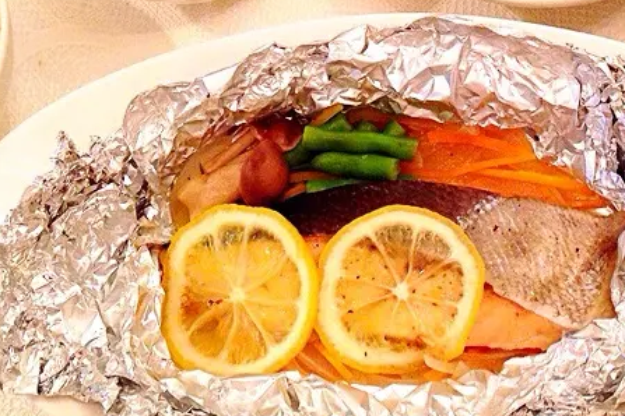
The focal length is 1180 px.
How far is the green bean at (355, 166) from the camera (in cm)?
36.8
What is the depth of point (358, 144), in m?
0.369
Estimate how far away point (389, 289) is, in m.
0.341
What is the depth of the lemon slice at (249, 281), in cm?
34.3
